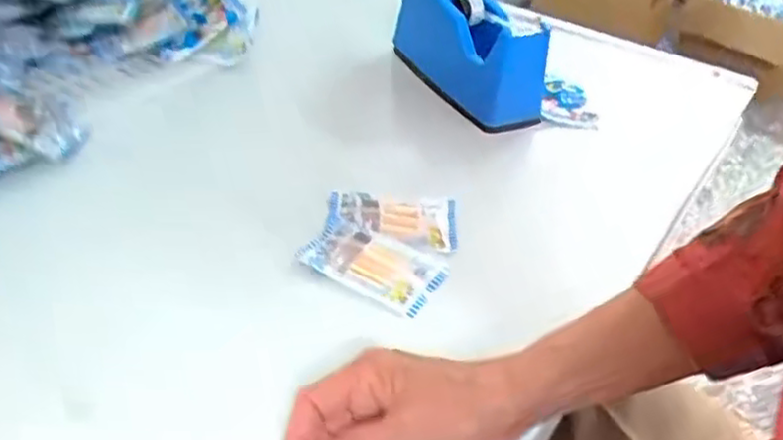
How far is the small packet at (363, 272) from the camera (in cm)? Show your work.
Edges: (307, 244), (426, 303)
Real size: about 10.2 cm
Size in the image = sqrt((426 - 307)^2 + (303 - 244)^2) = 133 px
Focal length: about 730 px
Distance = focal length * real size / size in the image = 730 * 10.2 / 133 = 56.0 cm
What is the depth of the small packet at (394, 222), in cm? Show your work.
Edges: (327, 217), (455, 227)
Real size: about 10.7 cm
Size in the image = sqrt((455 - 327)^2 + (227 - 217)^2) = 128 px
Distance = focal length * real size / size in the image = 730 * 10.7 / 128 = 61.0 cm
